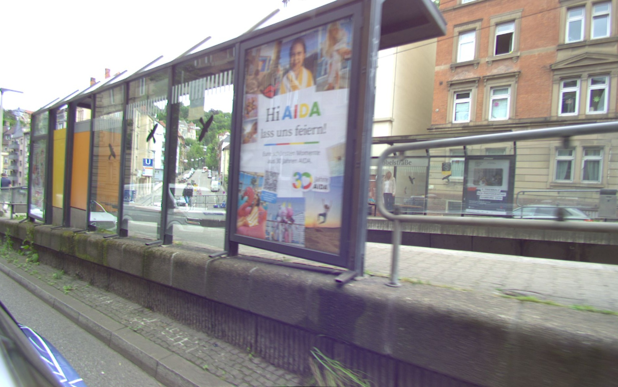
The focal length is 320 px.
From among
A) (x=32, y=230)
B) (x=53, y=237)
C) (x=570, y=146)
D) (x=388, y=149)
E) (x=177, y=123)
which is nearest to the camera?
(x=570, y=146)

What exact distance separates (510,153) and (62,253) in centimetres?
713

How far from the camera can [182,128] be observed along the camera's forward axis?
15.0m

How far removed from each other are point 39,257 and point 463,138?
7973 millimetres

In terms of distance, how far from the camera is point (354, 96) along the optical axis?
2266mm

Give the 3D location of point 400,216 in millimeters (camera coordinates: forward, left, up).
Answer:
(2026, -608, -149)

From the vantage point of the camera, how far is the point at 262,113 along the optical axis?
9.42 ft

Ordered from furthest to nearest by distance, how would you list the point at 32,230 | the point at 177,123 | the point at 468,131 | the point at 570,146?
the point at 32,230 > the point at 177,123 > the point at 468,131 > the point at 570,146

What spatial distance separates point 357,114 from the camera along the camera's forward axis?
220 cm

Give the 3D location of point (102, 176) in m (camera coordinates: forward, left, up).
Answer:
(5.49, 3.45, 0.27)

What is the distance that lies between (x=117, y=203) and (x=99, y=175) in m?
0.96

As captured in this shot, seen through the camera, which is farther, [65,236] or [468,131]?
[65,236]

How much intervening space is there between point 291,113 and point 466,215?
1.50 metres

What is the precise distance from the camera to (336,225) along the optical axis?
11410 mm

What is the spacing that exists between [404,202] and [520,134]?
2.34ft

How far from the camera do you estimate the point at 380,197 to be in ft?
6.93

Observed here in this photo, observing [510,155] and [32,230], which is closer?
[510,155]

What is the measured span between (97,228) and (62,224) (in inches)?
50.9

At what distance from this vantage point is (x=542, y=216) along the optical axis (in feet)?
5.24

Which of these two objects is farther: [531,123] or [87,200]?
[87,200]

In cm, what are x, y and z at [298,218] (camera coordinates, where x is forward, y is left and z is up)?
(1252, 22, -100)

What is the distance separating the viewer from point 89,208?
529 centimetres

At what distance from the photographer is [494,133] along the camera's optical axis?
5.64 ft
